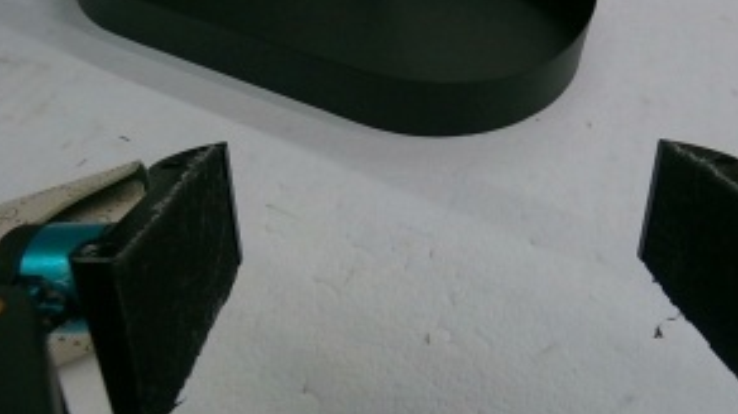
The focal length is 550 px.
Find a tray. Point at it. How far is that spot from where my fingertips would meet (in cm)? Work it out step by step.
Where the fingertips would meet: pixel (439, 236), depth ≈ 11.2 cm
Tray: pixel (367, 92), depth ≈ 22.7 cm
Forward = object depth − fingertip depth = 22.7 − 11.2 = 11.5 cm
Right of the fingertips ≈ -2.0 cm
Down from the fingertips ≈ -5.3 cm
Distance = √(forward² + right² + down²) = √(11.5² + (-2.0)² + (-5.3)²) = 12.8 cm
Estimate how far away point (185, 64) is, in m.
0.27
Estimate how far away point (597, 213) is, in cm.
21.2
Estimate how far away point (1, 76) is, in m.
0.26
